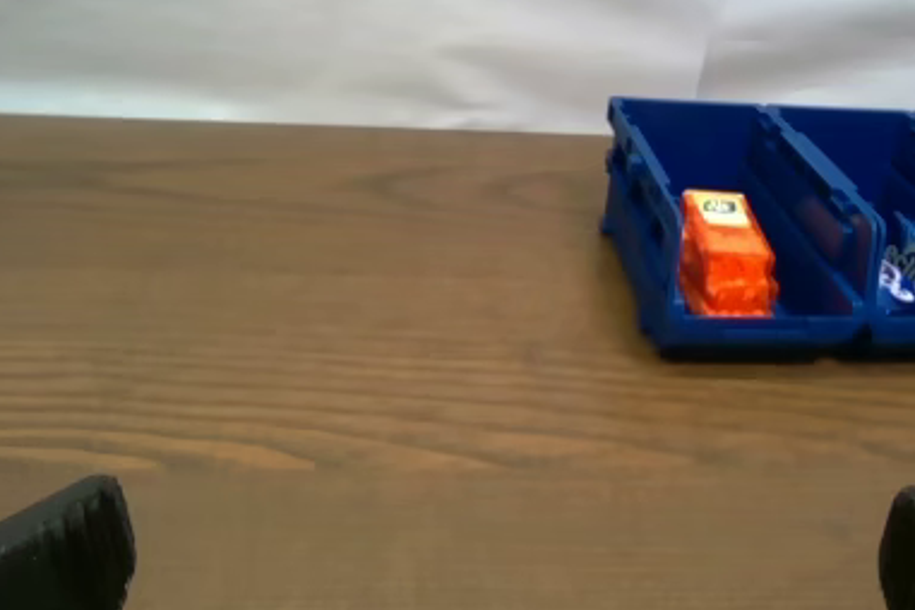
What distance along the pointing axis separates the jaws from the orange candy at x=728, y=286?
[a] 278.6 centimetres [b] 131.1 centimetres [c] 29.0 centimetres [d] 61.7 centimetres
=> [c]
Before grasping the orange candy at x=728, y=286, should you move the gripper right?
[a] No [b] Yes
=> [b]
